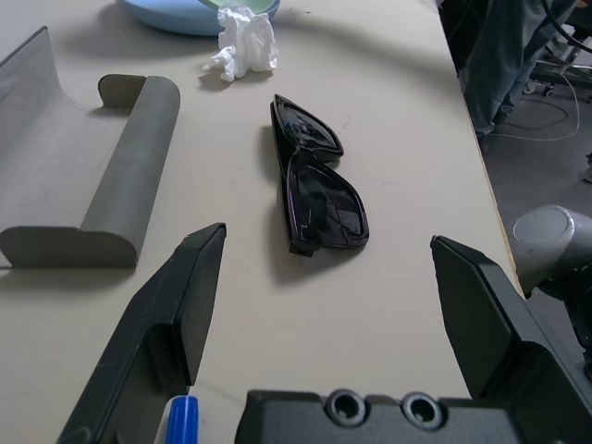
the point at (148, 95) distance from viewpoint: 24.4 centimeters
the point at (174, 136) camera depth: 26.3 centimeters
Euclidean distance the point at (148, 95) to the point at (380, 177): 16.8 centimeters
dist the point at (182, 348) to the point at (174, 136): 21.2 centimeters
sensor-to-point at (182, 348) distance: 8.2 centimeters
the point at (203, 391) depth: 14.3 centimeters
the point at (207, 419) camera depth: 13.6 centimeters
